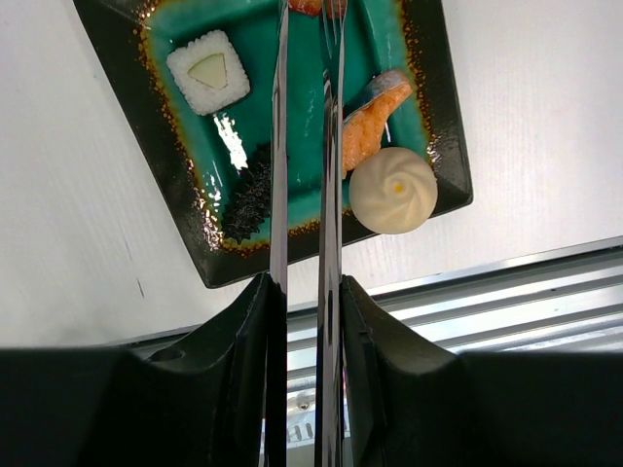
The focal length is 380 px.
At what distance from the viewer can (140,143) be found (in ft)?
0.792

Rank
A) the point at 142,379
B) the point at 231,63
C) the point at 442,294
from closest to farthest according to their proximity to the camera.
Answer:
the point at 142,379, the point at 231,63, the point at 442,294

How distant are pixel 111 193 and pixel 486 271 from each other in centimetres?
30.5

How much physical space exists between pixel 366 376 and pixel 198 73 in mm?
212

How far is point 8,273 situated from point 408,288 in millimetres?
319

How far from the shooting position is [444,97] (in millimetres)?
249

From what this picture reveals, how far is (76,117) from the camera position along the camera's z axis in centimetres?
25.7

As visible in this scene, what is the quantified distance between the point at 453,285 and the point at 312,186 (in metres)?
0.154

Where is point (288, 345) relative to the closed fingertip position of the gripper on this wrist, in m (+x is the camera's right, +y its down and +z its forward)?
(-0.019, 0.075, 0.181)

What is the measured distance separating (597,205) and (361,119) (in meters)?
0.212

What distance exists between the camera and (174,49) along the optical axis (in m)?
0.236

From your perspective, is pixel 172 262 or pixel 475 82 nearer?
pixel 475 82

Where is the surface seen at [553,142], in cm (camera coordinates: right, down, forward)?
(18.2, -7.2, 28.4)

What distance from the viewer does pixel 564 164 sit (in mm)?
291

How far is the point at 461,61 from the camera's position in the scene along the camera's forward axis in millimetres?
262

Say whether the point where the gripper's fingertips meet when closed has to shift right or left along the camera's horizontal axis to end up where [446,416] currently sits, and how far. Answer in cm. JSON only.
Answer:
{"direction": "right", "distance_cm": 1.6}

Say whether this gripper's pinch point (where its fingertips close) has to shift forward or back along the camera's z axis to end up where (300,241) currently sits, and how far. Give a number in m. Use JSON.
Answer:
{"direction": "forward", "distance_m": 0.128}

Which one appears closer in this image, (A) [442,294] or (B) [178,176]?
(B) [178,176]

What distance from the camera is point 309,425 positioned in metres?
0.357

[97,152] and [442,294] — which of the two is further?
[442,294]

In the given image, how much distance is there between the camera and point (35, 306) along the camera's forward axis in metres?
0.302

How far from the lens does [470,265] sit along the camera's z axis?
0.314 meters

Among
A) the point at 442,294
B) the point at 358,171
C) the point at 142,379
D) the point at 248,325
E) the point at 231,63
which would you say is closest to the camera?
the point at 142,379

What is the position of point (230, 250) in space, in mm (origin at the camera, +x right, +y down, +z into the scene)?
(-60, 10, 274)

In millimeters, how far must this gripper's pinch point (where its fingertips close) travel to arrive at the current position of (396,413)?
96

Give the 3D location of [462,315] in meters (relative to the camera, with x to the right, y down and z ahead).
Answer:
(0.131, 0.069, 0.330)

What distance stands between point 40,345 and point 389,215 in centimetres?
30.5
